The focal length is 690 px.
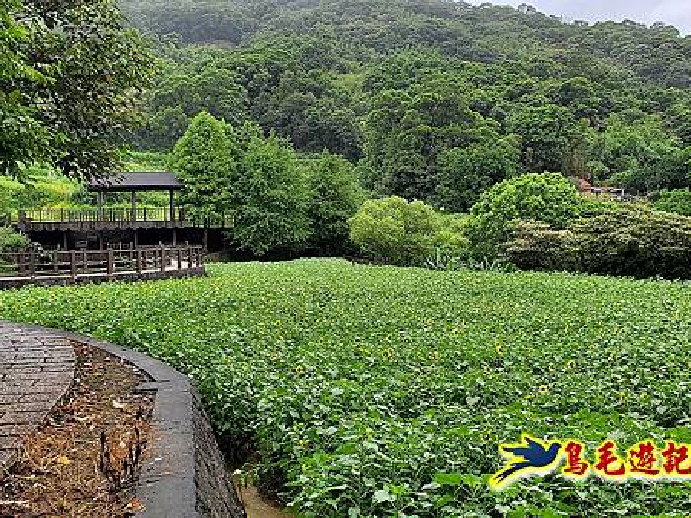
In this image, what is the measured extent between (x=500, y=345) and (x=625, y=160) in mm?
43004

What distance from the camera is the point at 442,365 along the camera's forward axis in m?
6.30

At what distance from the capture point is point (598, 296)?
13.0 meters

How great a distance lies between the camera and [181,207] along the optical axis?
117 feet

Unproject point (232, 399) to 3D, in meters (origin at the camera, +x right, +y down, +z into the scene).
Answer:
(-0.87, 1.08, 5.28)

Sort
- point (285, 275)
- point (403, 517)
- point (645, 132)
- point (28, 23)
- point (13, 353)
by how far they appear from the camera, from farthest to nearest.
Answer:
1. point (645, 132)
2. point (285, 275)
3. point (28, 23)
4. point (13, 353)
5. point (403, 517)

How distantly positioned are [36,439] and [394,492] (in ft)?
6.87

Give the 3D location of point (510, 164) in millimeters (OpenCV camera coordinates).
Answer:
(9938, -5662, 41532)

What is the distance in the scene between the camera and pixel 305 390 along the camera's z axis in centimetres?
501

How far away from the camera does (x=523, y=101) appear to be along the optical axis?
165 ft

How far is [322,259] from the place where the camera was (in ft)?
112

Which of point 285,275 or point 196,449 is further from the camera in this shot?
point 285,275

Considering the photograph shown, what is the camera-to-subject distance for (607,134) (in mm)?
48951

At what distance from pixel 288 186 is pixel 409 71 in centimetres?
2808

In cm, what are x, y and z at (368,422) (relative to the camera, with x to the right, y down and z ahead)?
(14, 100, 421)

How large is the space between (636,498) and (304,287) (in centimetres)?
1151

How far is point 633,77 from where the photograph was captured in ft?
216

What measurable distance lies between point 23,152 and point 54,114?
2.79m

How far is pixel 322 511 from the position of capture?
3.31m

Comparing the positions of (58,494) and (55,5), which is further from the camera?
(55,5)

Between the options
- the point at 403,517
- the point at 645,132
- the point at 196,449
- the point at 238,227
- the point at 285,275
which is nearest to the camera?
the point at 403,517

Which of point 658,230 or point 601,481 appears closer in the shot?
point 601,481

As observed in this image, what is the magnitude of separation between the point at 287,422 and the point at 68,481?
1.67m
